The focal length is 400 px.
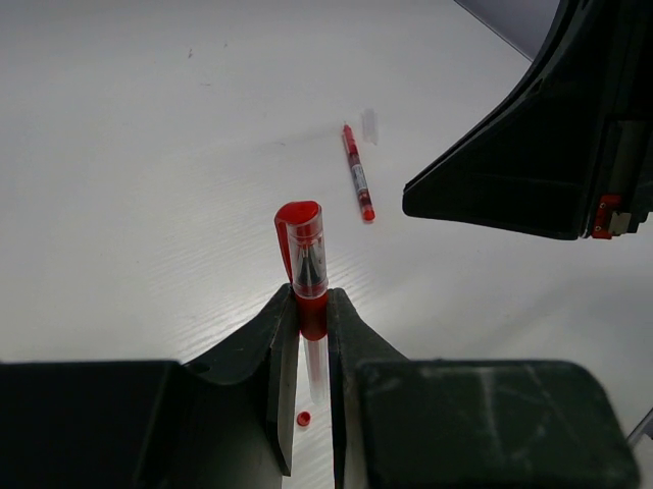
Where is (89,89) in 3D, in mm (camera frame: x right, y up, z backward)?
(-221, 149, -364)

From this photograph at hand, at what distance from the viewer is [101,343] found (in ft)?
0.801

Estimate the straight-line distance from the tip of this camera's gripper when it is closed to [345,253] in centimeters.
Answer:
17.4

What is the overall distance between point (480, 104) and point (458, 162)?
0.361m

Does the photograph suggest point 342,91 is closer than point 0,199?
No

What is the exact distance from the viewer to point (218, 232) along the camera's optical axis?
307mm

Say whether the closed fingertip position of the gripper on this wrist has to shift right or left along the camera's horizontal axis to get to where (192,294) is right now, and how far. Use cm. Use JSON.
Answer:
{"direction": "left", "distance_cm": 8.8}

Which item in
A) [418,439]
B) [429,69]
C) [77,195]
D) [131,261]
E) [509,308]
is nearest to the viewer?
[418,439]

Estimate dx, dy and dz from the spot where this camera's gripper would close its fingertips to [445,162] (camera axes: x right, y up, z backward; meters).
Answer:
(0.060, 0.057, -0.037)

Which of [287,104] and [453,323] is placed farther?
[287,104]

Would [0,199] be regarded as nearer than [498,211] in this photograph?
No

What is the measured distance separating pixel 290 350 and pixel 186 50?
42.5 centimetres

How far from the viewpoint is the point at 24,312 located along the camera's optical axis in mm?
245

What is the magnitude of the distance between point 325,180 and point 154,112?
0.170m

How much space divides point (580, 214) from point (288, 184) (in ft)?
0.772

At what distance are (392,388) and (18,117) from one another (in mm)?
414

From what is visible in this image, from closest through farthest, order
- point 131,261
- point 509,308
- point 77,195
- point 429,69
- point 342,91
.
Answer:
point 131,261
point 77,195
point 509,308
point 342,91
point 429,69

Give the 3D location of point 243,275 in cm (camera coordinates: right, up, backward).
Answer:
(-6.2, -1.8, -29.1)

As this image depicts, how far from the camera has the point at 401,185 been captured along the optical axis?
14.94 inches

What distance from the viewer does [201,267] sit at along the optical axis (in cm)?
28.8

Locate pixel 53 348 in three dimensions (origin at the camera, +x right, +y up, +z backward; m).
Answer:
(-0.165, -0.059, -0.237)

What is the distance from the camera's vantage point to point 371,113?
43.3cm

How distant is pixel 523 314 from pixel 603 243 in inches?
5.81

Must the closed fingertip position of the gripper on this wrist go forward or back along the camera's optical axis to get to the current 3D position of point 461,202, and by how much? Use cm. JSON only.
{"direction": "forward", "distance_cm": 4.1}

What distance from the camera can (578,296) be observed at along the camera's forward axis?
0.349m

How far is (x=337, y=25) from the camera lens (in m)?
0.526

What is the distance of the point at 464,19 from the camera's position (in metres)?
0.626
